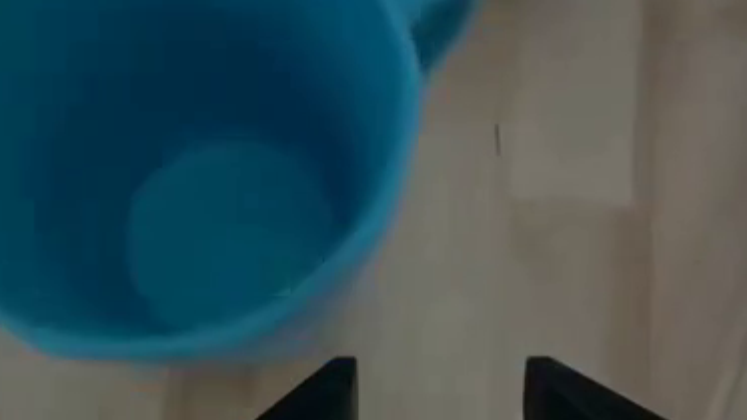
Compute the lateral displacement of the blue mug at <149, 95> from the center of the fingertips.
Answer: About 0.071 m left.
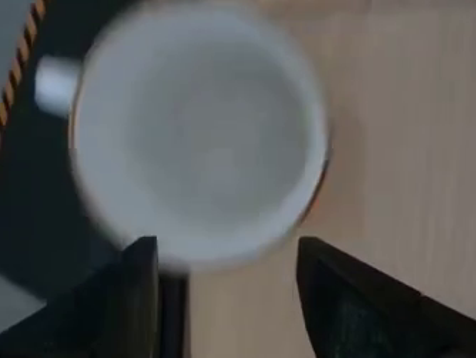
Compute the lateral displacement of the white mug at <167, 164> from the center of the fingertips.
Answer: About 0.020 m left.
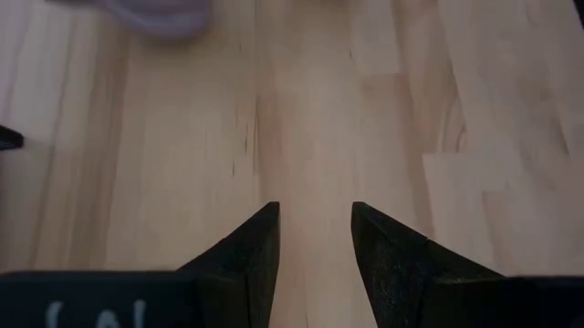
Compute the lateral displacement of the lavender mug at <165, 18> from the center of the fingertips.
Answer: About 0.105 m left.
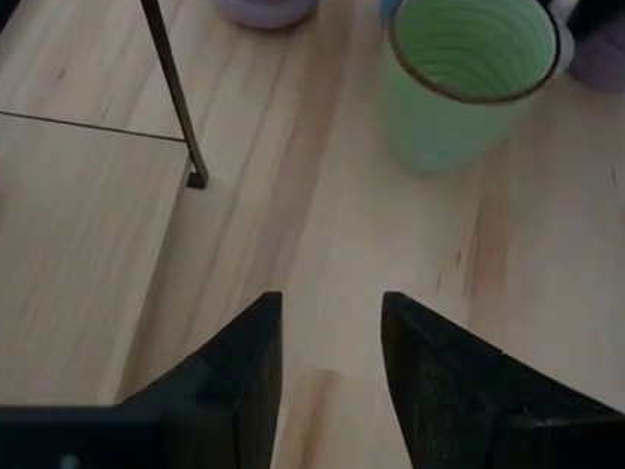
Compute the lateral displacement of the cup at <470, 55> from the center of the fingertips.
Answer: About 0.096 m right.
